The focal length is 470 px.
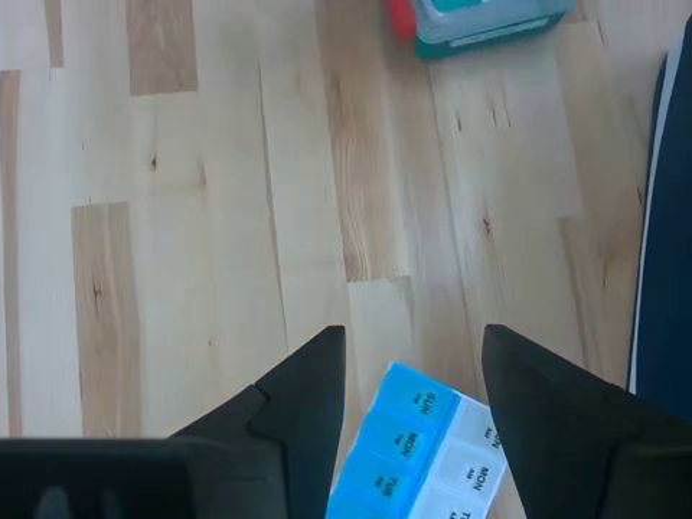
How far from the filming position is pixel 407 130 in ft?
1.085

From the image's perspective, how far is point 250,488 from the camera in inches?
1.88

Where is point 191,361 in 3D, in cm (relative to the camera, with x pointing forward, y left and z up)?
(30.6, 10.0, -6.6)

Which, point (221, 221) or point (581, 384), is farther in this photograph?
point (221, 221)

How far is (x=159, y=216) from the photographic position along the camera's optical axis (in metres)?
0.318

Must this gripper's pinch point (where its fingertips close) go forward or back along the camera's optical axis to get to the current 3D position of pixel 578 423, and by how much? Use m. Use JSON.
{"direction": "back", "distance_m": 0.045}

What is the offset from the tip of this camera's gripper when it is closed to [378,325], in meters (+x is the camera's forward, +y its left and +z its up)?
(0.204, -0.006, -0.025)

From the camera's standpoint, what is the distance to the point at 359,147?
328 mm

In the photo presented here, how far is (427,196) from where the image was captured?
0.325 metres

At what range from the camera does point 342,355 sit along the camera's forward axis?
9.5 cm

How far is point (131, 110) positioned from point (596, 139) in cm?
33.1

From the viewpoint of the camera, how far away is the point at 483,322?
1.030ft

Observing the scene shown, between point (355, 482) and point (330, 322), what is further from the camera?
point (330, 322)

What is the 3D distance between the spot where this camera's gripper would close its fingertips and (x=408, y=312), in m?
0.208

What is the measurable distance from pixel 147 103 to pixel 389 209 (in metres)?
0.183

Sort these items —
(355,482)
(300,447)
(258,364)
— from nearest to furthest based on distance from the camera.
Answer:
(300,447), (355,482), (258,364)

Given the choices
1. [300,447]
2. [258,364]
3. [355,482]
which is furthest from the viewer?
[258,364]

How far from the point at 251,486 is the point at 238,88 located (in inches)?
12.77

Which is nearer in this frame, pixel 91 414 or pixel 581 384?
pixel 581 384

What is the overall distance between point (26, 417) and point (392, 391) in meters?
0.229

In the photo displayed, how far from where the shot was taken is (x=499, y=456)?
0.273m

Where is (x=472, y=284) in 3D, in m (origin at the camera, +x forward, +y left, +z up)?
(0.317, -0.087, -0.017)

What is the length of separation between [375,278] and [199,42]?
20.9cm

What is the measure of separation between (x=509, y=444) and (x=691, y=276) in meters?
0.219

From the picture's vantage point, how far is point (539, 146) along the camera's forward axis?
331 mm

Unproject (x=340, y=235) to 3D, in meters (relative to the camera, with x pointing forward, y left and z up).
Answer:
(0.319, 0.003, 0.016)

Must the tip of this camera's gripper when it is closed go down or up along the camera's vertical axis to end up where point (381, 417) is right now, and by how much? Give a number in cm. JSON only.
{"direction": "down", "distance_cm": 7.4}
